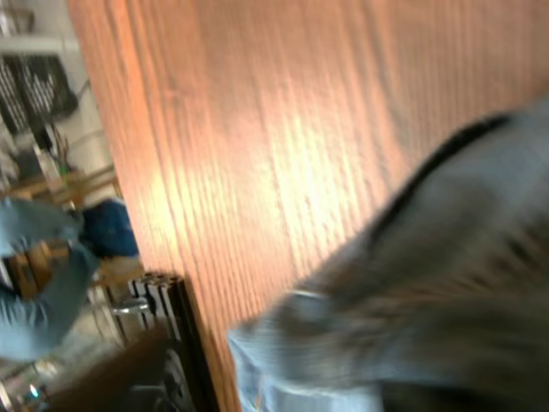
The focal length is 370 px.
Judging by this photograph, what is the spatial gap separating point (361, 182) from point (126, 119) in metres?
0.212

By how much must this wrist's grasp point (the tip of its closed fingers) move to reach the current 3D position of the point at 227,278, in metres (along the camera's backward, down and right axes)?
(-0.197, 0.023, -0.036)

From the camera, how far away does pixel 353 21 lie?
179 millimetres

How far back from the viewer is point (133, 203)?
0.339 metres

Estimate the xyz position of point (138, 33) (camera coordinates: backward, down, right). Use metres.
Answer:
(-0.272, -0.127, -0.100)

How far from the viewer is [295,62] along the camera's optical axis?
0.204m

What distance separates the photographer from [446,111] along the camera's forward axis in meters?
0.166

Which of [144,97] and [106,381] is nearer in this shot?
[106,381]

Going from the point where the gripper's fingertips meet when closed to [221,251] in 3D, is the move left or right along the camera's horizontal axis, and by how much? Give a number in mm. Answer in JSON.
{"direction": "left", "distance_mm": 40}

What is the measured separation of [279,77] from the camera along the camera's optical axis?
212 mm

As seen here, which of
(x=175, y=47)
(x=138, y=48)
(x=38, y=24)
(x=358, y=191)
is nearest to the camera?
(x=358, y=191)

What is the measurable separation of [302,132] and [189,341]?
0.223 m

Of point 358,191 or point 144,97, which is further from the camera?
point 144,97

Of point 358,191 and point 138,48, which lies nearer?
point 358,191

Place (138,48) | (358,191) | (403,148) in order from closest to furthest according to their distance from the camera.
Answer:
(403,148)
(358,191)
(138,48)

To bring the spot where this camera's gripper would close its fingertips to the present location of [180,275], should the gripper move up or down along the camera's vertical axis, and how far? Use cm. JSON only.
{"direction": "down", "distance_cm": 2.8}

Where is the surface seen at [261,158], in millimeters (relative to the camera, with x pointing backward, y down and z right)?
(-237, -30, -8)

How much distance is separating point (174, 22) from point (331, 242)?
0.585ft

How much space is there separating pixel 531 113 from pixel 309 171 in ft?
0.362

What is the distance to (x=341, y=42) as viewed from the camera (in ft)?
0.609

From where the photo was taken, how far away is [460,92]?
0.161 m

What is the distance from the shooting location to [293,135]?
21.8 cm

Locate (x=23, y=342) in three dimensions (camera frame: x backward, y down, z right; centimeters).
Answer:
(-93.2, 34.7, -63.7)

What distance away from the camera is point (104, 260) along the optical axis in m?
1.336

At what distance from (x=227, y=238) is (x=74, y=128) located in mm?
2038

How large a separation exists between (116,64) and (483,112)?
0.879 feet

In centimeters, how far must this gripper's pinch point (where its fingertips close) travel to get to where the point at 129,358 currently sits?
3.7
